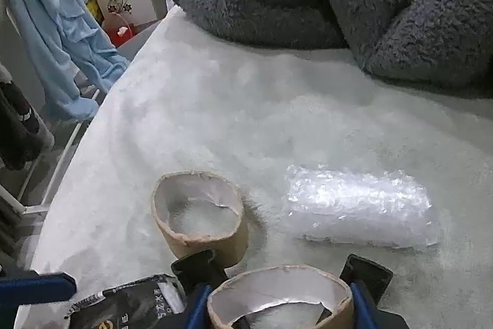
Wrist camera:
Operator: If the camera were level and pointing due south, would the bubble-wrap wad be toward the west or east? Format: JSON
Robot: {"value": "west"}
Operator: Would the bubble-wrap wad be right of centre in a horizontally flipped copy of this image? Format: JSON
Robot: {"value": "no"}
